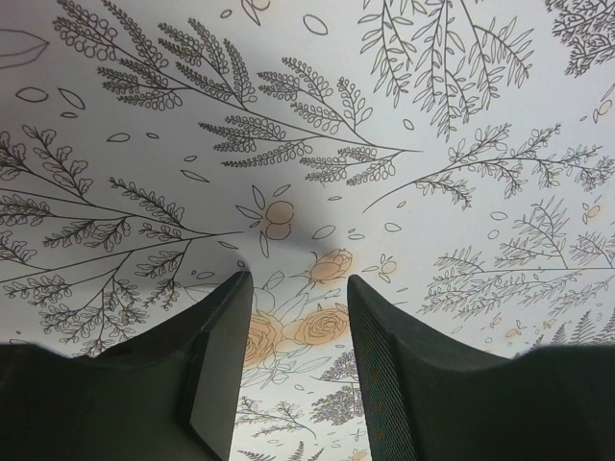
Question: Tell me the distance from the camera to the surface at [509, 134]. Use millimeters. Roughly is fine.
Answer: 146 mm

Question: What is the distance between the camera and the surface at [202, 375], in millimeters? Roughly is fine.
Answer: 76 mm

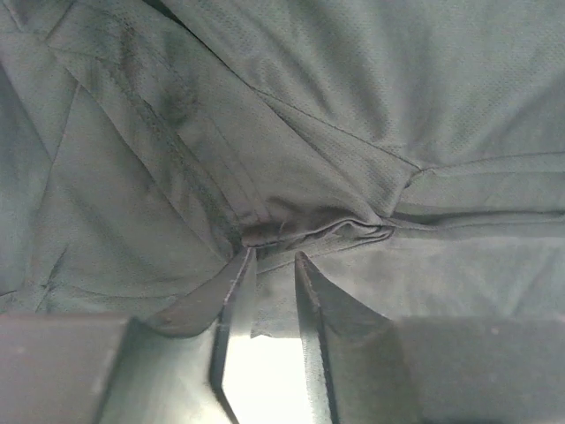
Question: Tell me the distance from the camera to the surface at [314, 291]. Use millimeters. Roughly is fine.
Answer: 95 mm

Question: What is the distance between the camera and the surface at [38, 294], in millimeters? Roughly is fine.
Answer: 183 mm

